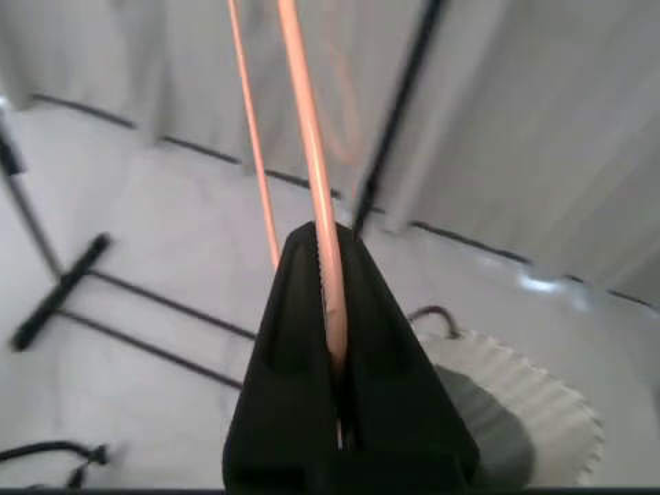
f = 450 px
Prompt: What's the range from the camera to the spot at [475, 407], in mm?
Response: 985 millimeters

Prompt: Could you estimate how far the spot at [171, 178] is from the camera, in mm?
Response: 1534 millimeters

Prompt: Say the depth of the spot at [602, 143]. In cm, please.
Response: 123.0 centimeters

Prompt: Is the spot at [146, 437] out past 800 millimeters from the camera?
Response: Yes

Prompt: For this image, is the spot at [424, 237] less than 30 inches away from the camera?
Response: No

